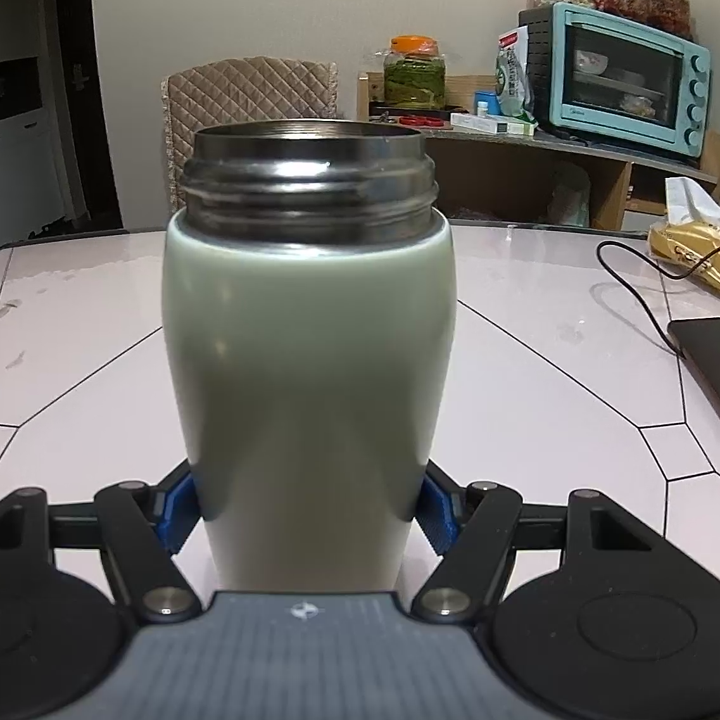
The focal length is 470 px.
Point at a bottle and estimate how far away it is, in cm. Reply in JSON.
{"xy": [309, 266], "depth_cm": 6.6}
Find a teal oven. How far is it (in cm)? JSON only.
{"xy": [608, 75], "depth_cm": 74.1}
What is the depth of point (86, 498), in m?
0.21
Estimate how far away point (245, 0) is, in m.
0.96
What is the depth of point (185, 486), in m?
0.11
